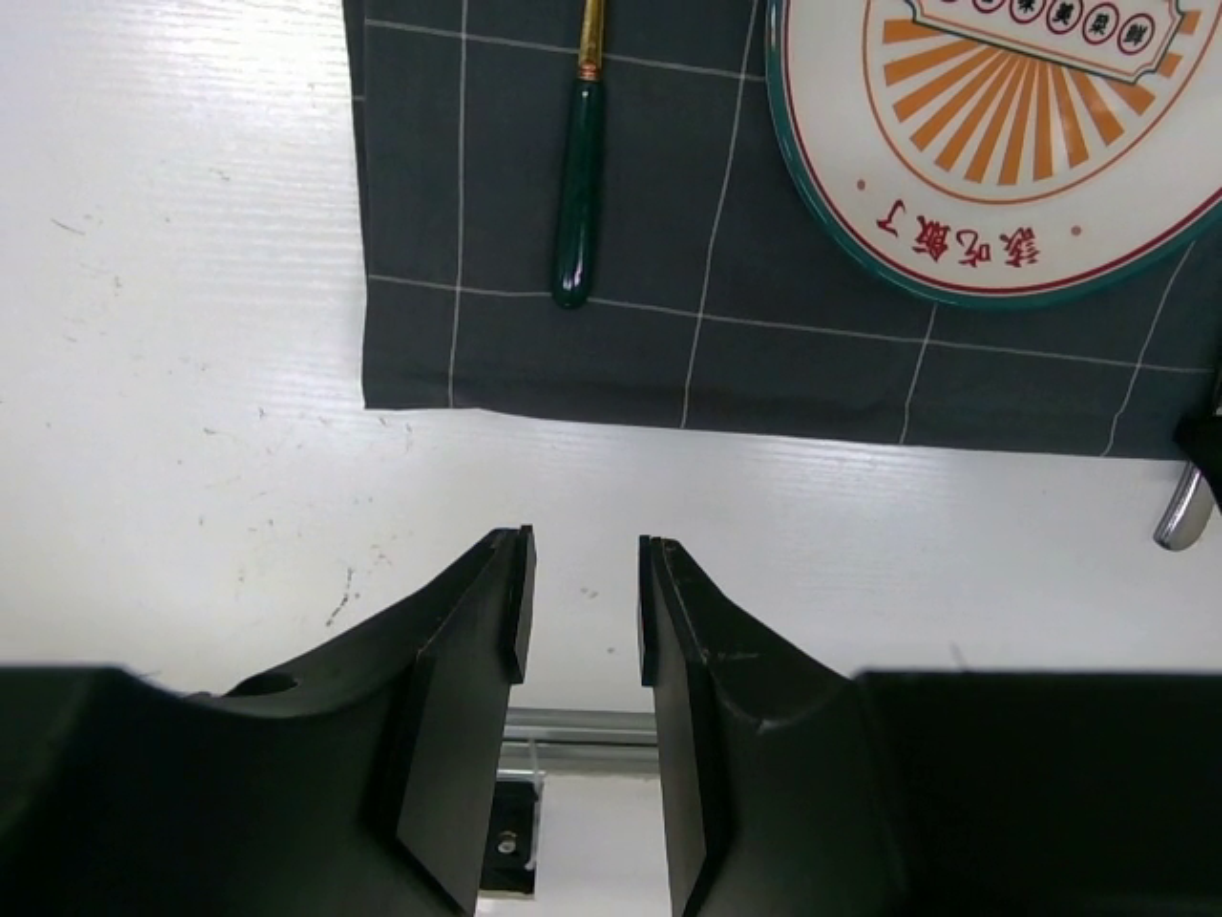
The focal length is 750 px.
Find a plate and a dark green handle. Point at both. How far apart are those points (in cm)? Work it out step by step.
Plate: pixel (1007, 153), depth: about 27.7 cm
Dark green handle: pixel (583, 151), depth: about 27.2 cm
Offset in the image plane: about 15.8 cm
Depth offset = 27.7 - 27.2 = 0.5 cm
Distance = sqrt(offset in the image plane^2 + depth offset^2) = sqrt(15.8^2 + 0.5^2) = 15.8 cm
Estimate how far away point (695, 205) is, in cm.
28.6
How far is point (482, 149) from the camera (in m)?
0.273
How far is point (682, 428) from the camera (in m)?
0.328
